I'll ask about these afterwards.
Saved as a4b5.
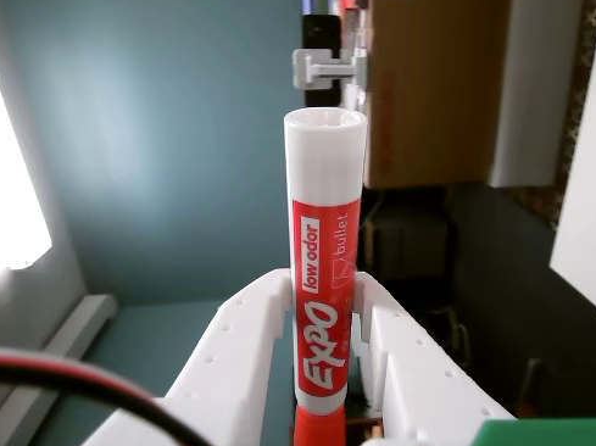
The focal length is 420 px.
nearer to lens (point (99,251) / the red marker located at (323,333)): The red marker located at (323,333).
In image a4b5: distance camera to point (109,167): 11 ft.
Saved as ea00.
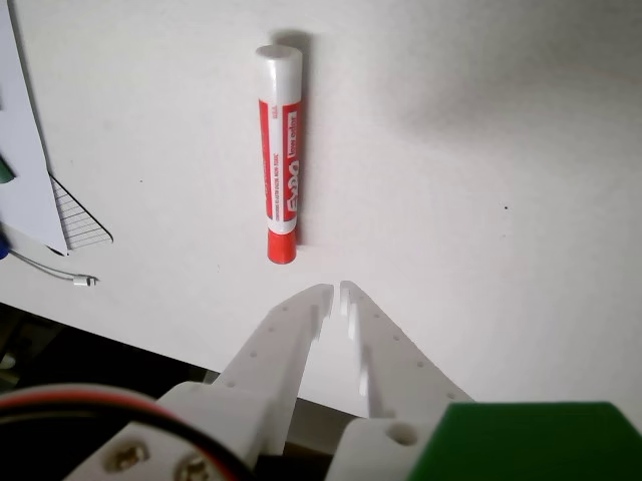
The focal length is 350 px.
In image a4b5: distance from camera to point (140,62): 10 ft.
